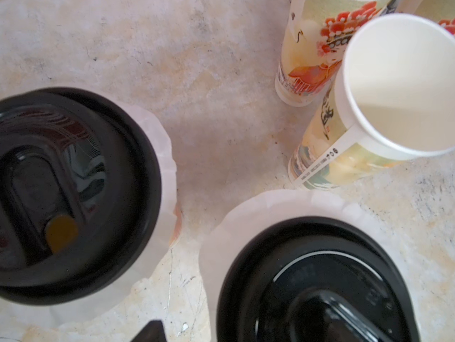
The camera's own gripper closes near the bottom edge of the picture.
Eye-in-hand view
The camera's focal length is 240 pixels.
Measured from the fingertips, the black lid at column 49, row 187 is 3.7 in away.
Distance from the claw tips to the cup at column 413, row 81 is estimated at 7.9 in.
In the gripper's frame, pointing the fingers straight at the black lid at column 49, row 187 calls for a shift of 3.0 in left and 1.9 in up.
